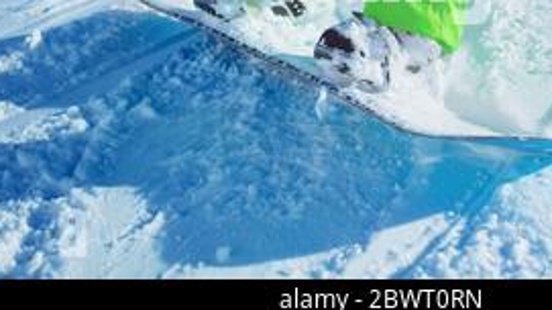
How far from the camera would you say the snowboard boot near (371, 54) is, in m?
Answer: 2.417 meters
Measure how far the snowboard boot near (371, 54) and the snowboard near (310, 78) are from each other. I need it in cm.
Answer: 15.8 centimeters
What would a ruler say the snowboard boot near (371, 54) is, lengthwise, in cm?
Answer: 27.2 centimeters
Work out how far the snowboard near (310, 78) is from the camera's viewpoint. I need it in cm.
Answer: 247.8 centimeters
